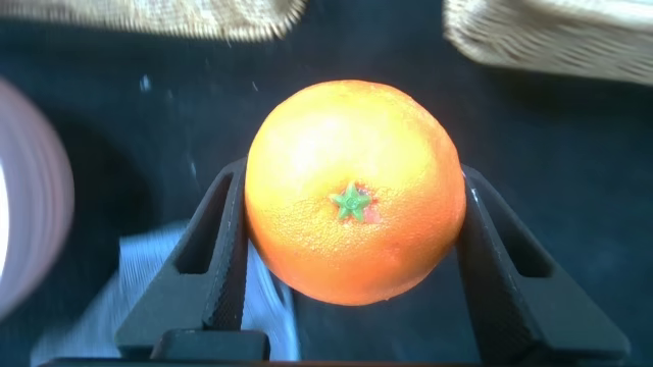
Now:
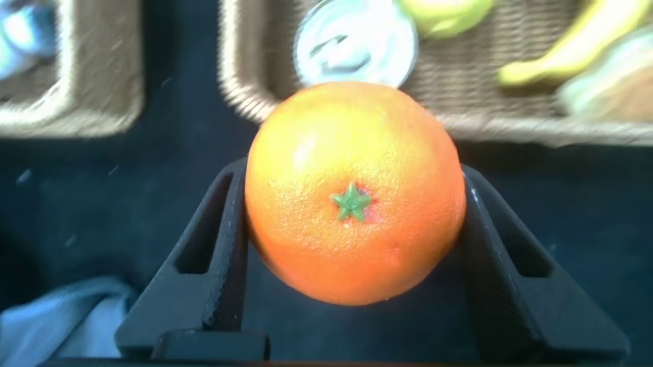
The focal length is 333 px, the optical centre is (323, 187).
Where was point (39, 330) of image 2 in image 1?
hidden
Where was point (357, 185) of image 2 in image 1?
moved
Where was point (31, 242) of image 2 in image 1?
[148, 163]
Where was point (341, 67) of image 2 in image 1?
out of view
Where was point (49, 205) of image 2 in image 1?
[175, 120]
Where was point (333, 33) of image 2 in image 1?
out of view
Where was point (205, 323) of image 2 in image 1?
on the gripper
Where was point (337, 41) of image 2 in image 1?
out of view
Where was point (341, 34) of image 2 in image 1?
out of view
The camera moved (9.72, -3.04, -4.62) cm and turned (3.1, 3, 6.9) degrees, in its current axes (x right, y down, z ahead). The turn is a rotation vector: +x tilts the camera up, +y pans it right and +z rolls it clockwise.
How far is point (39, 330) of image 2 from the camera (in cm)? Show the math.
Same point in image 1: hidden, so can't triangulate
Estimated depth ≈ 20.0 cm
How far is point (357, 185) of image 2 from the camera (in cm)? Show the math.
Same point in image 1: it moved, so can't triangulate
Estimated depth ≈ 9.0 cm
